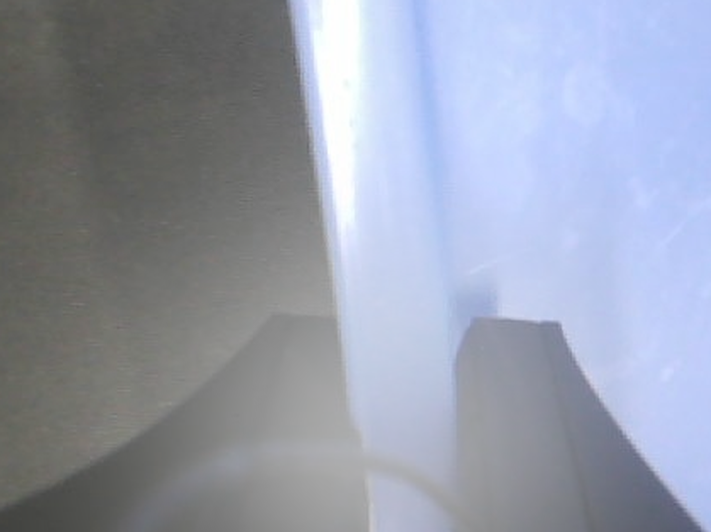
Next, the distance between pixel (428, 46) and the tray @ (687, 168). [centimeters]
5.6
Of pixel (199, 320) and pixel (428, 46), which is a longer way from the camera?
pixel (199, 320)
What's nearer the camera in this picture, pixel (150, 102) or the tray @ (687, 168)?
tray @ (687, 168)
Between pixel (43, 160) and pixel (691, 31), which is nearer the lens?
pixel (691, 31)
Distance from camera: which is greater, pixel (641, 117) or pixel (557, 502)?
pixel (641, 117)
